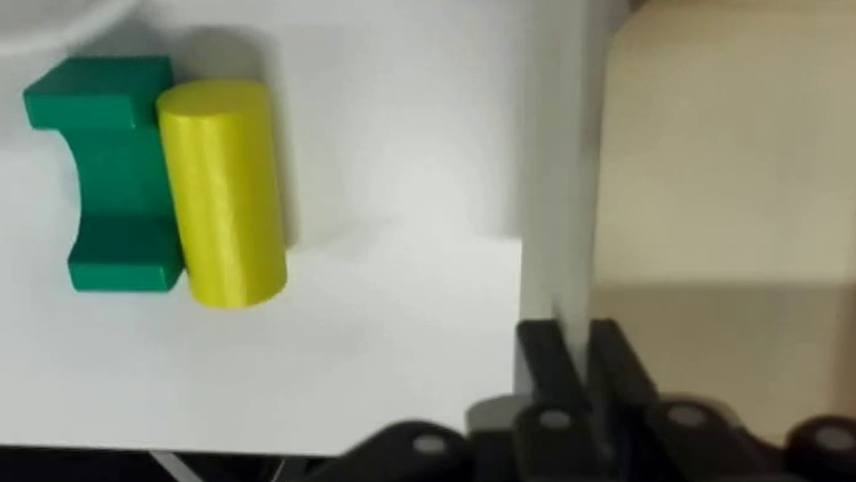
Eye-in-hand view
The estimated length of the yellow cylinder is 2.5 inches.
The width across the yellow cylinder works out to 1.1 inches.
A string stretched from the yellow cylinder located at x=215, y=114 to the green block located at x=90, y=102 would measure 1.3 inches.
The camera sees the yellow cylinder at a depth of 9.0 inches.
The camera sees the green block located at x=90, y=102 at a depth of 9.1 inches.
